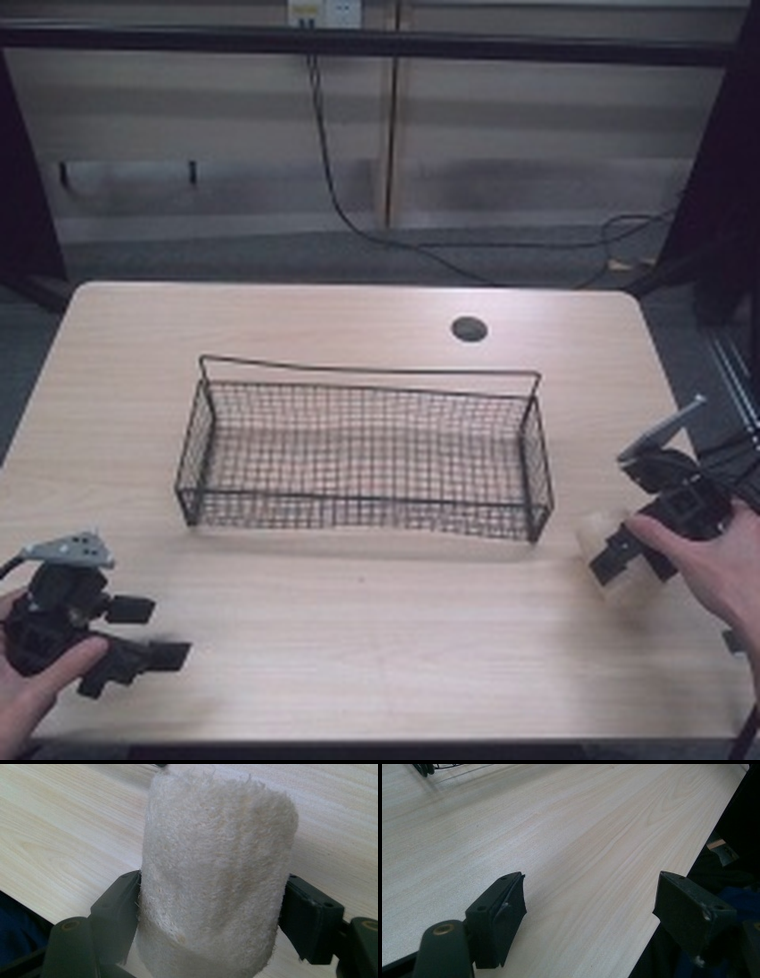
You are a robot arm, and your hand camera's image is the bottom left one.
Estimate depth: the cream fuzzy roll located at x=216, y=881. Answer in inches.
Estimated at 2.5 inches.
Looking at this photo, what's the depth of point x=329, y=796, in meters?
0.117 meters.
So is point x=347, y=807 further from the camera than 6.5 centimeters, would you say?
Yes
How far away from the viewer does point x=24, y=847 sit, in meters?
0.199 meters.
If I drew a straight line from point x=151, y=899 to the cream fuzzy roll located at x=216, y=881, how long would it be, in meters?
Estimated: 0.027 meters.
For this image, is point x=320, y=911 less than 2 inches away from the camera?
No
